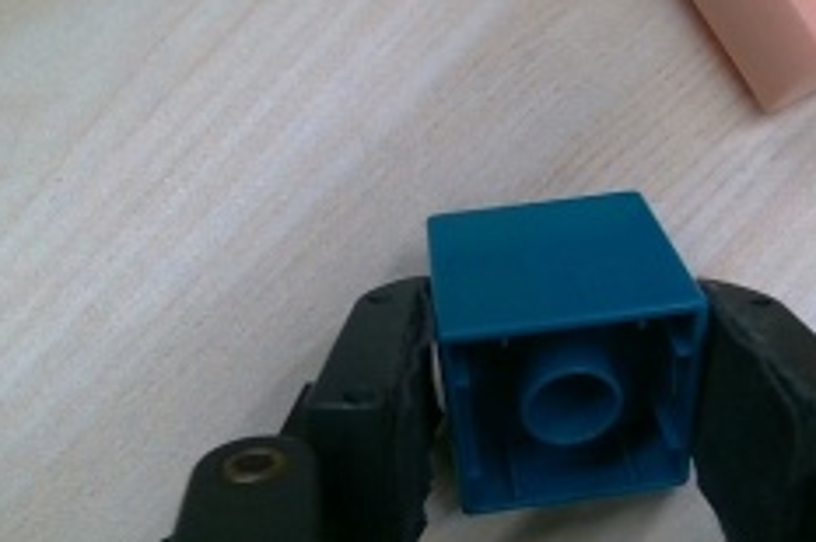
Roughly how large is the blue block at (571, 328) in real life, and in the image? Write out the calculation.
Physical size ≈ 3.7 cm
Opposite edges: (557, 201), (591, 496)
Apparent size = √((591 − 557)² + (496 − 201)²) = 297 px
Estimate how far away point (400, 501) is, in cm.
7.5
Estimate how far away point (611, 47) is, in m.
0.130
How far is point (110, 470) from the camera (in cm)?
11.3
